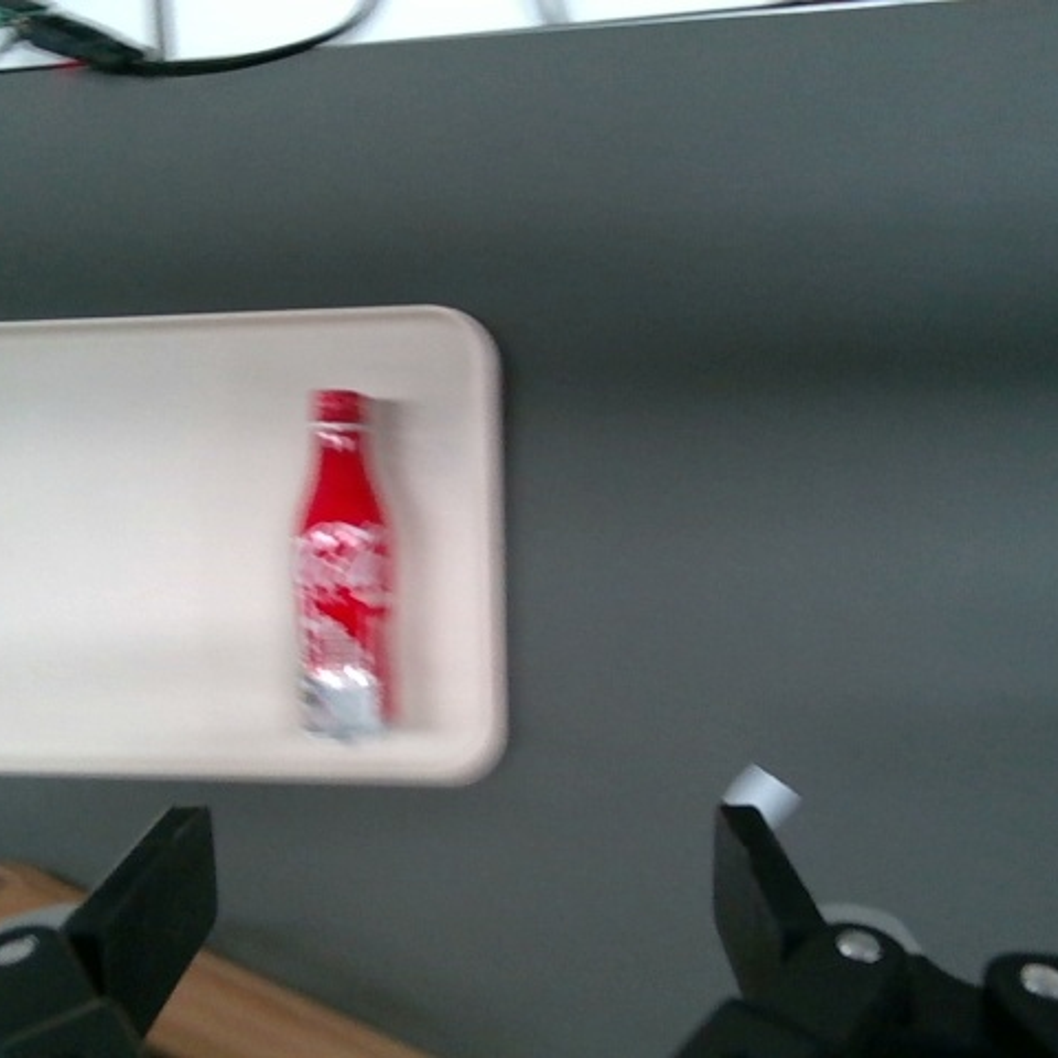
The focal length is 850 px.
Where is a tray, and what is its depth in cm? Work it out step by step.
Location: (80, 552)
Edges: (174, 318), (192, 778)
Size in pixels = √((192 - 174)² + (778 - 318)²) = 460 px
Actual size ≈ 27.1 cm
Depth = focal length · actual size / size in pixels = 850 · 27.1 / 460 = 50.1 cm
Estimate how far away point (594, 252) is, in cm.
47.5
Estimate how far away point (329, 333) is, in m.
0.48
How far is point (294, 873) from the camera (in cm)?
50.3
